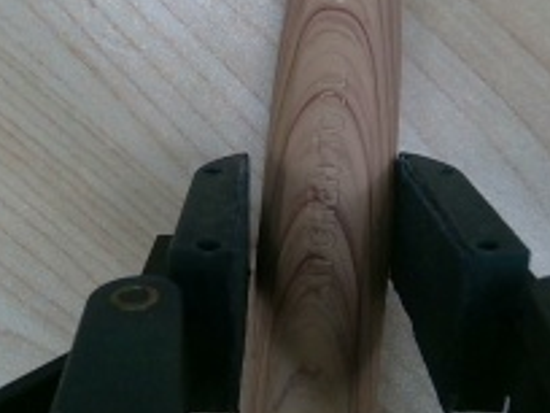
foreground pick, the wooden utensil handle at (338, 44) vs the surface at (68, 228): wooden utensil handle at (338, 44)
